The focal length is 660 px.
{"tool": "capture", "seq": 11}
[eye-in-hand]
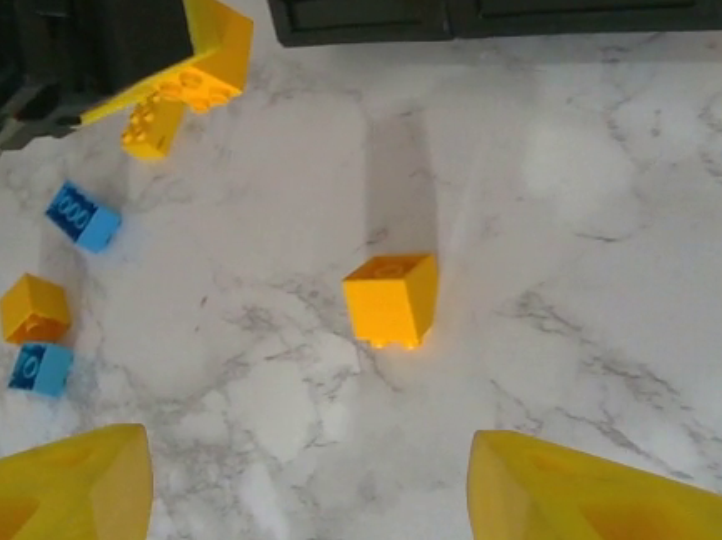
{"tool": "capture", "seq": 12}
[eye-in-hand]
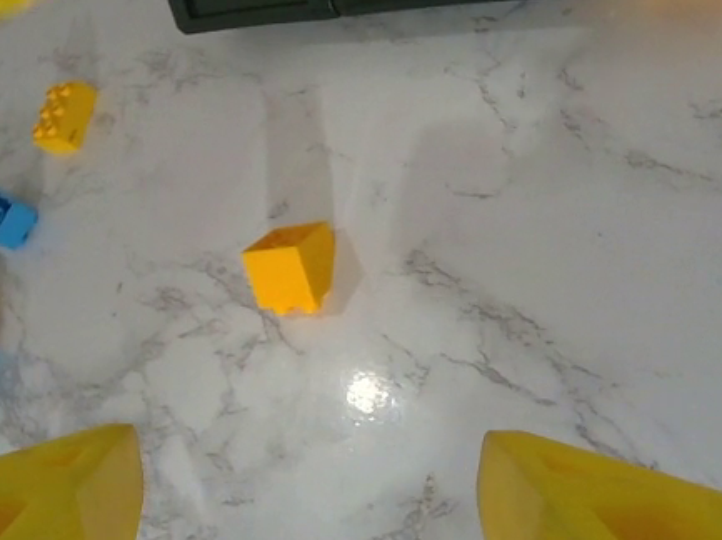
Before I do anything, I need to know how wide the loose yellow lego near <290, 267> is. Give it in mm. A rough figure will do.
I'd say 40 millimetres.
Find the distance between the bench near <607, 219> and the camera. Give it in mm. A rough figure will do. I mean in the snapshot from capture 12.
It's 248 millimetres away.
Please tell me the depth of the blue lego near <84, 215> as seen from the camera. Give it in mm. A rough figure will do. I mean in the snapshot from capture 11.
Estimated at 457 millimetres.
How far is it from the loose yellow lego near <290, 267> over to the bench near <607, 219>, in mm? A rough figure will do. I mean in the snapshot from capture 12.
Roughly 130 millimetres in a straight line.
